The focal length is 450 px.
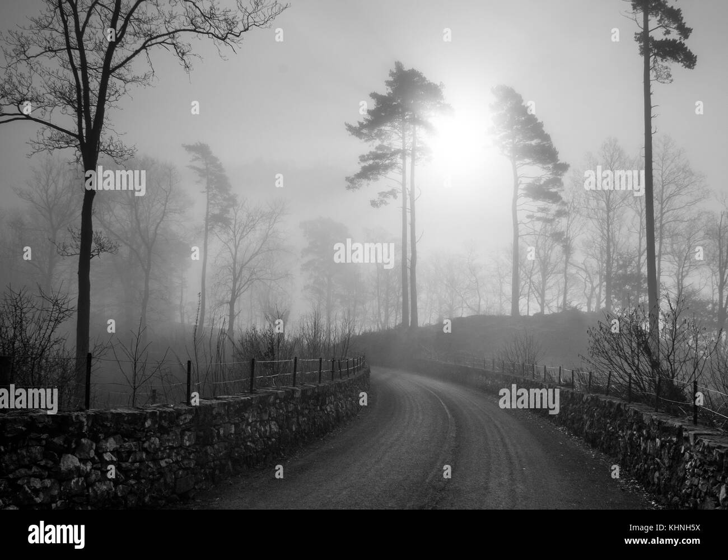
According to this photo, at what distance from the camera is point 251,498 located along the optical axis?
7430mm

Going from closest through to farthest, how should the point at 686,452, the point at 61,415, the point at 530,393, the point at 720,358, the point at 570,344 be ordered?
the point at 61,415
the point at 686,452
the point at 720,358
the point at 530,393
the point at 570,344

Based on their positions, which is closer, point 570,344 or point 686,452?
point 686,452

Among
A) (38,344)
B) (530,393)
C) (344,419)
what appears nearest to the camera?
(38,344)

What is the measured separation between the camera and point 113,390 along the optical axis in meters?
23.3

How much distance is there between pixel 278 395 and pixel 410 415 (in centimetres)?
611

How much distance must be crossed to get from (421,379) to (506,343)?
9106mm

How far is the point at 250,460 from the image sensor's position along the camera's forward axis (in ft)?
29.9

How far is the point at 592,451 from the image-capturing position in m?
10.9

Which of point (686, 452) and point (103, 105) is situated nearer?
point (686, 452)

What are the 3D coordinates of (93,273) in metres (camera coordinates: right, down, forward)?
(-25.05, -0.60, 41.84)

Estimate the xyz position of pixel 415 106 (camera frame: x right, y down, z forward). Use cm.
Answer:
(373, -1264, 3281)

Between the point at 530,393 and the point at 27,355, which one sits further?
the point at 530,393

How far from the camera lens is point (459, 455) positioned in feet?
33.7

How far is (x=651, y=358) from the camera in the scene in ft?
34.8

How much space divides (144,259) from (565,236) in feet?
123

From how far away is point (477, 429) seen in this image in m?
13.1

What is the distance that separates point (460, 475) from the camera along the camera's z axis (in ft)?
28.6

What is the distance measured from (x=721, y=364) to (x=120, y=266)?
42525mm

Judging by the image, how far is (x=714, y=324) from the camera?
108 ft

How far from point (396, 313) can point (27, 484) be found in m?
55.3

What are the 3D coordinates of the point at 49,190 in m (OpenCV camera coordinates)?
(-24.39, -6.97, 35.00)

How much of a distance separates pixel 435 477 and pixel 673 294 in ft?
120
